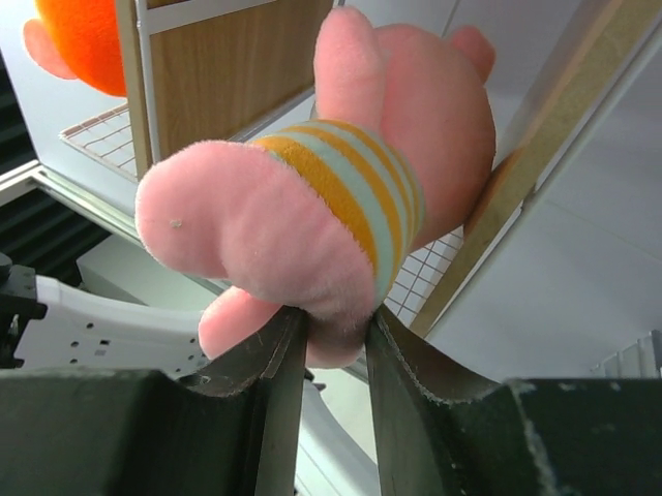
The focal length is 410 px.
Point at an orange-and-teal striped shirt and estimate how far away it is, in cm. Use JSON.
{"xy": [366, 183], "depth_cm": 11.9}
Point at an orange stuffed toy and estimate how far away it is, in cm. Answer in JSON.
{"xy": [72, 41], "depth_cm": 18.9}
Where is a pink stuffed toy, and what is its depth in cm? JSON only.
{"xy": [306, 214], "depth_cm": 10.7}
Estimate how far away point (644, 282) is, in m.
0.371
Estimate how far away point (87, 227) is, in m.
2.254
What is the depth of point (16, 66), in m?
0.590
